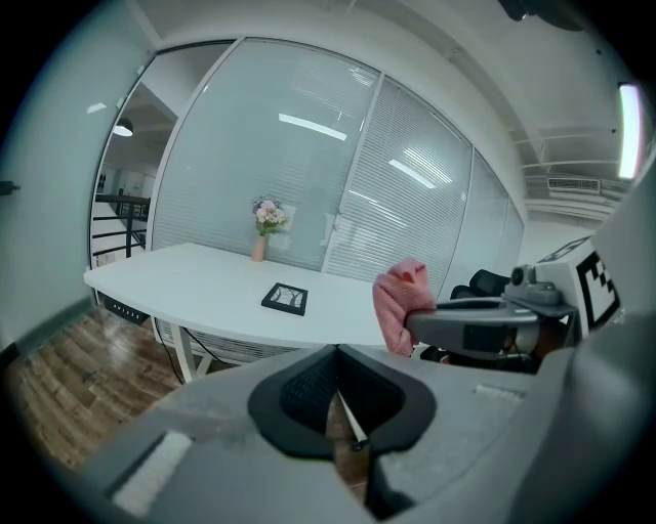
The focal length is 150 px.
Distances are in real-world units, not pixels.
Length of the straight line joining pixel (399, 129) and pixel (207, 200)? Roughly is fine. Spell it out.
One hundred twenty-five centimetres.
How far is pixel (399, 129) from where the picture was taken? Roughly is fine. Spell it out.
Seventy-nine centimetres.
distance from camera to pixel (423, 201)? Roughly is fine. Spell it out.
Ninety-four centimetres.
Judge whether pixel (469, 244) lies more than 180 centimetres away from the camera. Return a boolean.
False
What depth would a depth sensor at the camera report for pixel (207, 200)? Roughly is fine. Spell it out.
Sixty-six centimetres.
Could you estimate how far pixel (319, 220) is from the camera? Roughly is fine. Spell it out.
Eighty-three centimetres.
